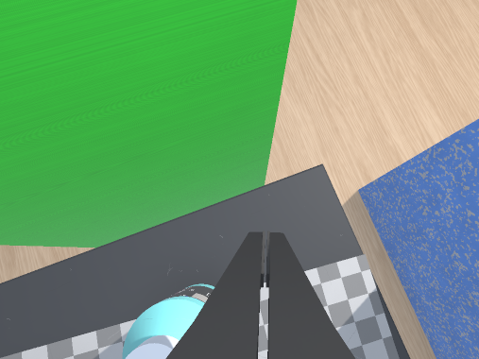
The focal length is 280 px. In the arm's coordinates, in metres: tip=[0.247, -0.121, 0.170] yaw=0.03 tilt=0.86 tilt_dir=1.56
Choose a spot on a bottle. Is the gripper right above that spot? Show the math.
Bottle: at (164, 334)
Where the gripper would land if it went straight down: (257, 247)
Gap right in the picture ≈ -0.048 m
Gap up in the picture ≈ -0.048 m
Picture right, in the arm's axes = (cos(yaw), sin(yaw)) = (cos(0.03), sin(0.03)) = (1.000, 0.030)
Picture up, in the arm's axes = (-sin(yaw), cos(yaw)) = (-0.030, 1.000)
Move = gap right × picture right + gap up × picture up = -0.048 × (1.000, 0.030) + (-0.048) × (-0.030, 1.000) = (-0.047, -0.049) m
New position = tip + move = (0.247, -0.121) + (-0.047, -0.049) = (0.200, -0.170) m
Length of the move = √((-0.047)² + (-0.049)²) = 0.068 m
Lined up (within 0.02 m)? 0.068 ≥ 0.02, so no
